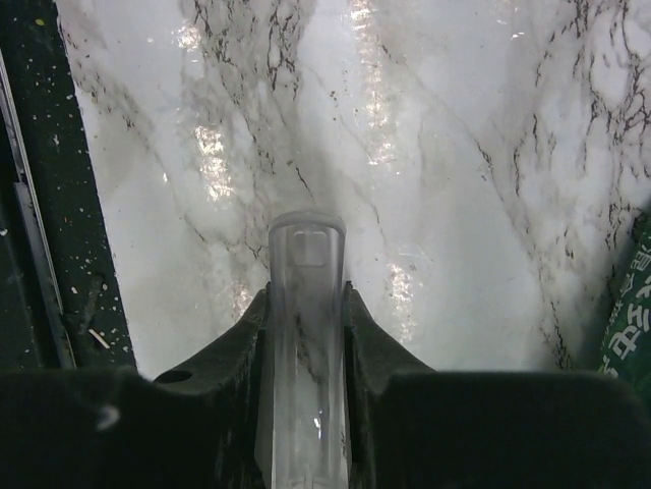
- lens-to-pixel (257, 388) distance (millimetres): 91
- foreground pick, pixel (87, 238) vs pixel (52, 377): pixel (52, 377)
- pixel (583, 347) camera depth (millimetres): 160
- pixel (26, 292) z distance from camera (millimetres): 154
